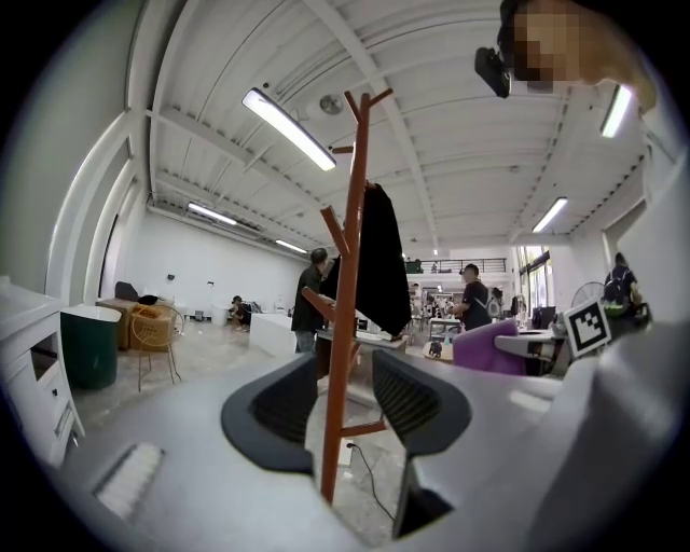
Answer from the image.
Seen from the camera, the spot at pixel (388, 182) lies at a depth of 2.23m.
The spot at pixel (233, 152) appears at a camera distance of 1.54m.
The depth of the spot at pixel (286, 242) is 4.27m.
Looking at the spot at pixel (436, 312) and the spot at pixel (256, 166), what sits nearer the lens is the spot at pixel (256, 166).
